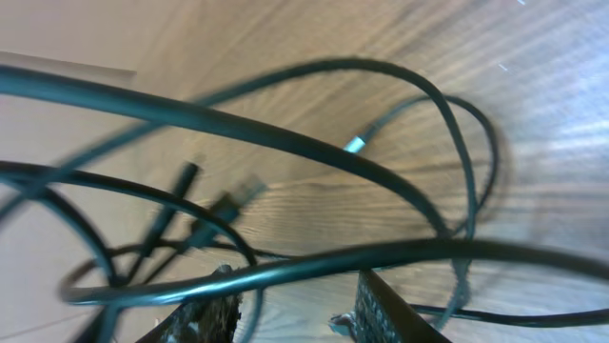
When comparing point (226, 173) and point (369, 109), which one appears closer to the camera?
point (369, 109)

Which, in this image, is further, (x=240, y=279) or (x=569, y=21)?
(x=569, y=21)

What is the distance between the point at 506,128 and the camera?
0.657ft

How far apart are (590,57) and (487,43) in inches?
2.17

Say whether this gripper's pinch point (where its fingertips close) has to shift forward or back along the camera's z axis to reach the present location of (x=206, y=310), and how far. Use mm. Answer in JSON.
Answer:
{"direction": "back", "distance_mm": 27}

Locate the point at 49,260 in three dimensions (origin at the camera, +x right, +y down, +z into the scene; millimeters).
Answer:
(-582, 209, 704)

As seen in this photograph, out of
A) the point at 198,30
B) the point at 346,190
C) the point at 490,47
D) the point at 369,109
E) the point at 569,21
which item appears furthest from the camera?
the point at 198,30

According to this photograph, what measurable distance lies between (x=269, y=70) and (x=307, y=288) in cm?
26.7

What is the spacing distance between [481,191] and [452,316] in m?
0.101

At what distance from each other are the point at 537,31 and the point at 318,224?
24.5 centimetres

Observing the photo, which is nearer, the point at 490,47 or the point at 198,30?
the point at 490,47

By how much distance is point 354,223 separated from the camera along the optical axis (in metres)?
0.302

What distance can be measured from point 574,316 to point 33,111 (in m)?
0.984

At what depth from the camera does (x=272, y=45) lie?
378 mm

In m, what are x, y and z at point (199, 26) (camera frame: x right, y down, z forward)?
(-0.176, -0.246, 0.526)

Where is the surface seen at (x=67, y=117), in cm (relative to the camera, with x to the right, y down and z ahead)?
(-58.7, -13.1, 76.5)

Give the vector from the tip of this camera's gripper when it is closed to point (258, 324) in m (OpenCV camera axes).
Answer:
(-0.063, 0.189, 0.351)

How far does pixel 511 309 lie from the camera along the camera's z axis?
0.206m

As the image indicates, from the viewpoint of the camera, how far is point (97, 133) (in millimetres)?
808

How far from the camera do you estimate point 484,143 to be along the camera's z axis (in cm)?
21.1

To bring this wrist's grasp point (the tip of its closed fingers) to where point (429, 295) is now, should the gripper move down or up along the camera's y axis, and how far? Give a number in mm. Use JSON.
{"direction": "down", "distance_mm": 67}

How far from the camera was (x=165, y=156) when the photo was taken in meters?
0.701

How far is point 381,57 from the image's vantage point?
26.7 centimetres

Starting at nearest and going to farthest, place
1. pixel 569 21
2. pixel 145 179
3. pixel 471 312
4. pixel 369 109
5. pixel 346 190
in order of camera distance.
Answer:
1. pixel 569 21
2. pixel 471 312
3. pixel 369 109
4. pixel 346 190
5. pixel 145 179

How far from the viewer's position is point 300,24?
33.9 centimetres

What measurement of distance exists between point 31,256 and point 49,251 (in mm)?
30

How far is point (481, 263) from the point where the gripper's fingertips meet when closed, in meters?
0.180
